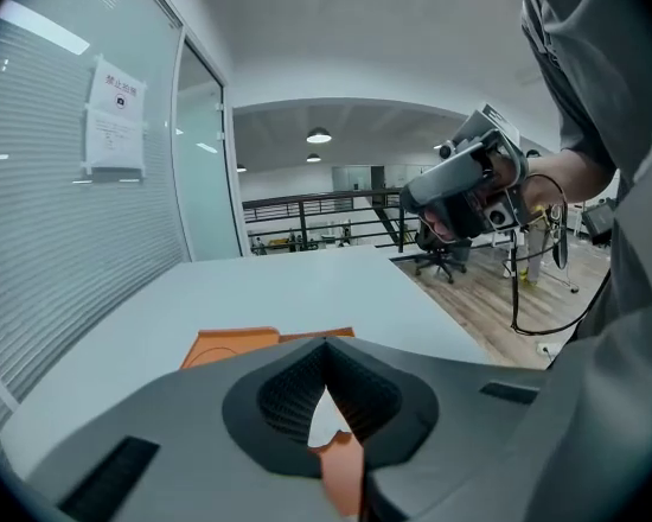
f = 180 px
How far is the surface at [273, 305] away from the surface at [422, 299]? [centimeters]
about 39.4 cm
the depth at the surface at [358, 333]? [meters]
about 0.355 m
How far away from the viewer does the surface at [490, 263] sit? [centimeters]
about 206.7 cm
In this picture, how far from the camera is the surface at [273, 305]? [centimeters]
about 46.5 cm
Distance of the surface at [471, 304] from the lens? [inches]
about 57.7 in
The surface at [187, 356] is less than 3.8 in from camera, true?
no
